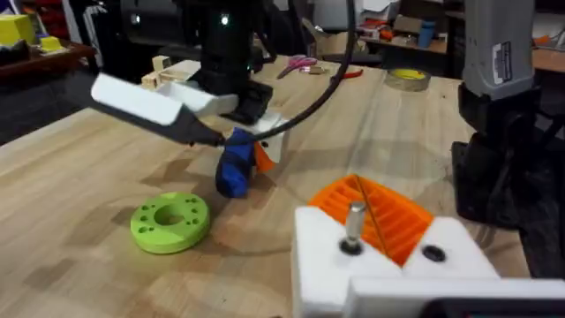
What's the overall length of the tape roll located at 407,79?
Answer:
About 4.1 inches.
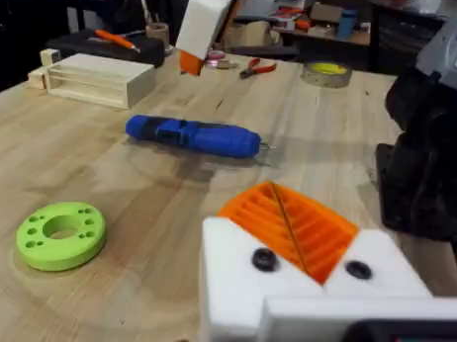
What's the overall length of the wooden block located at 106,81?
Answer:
About 8.2 inches.
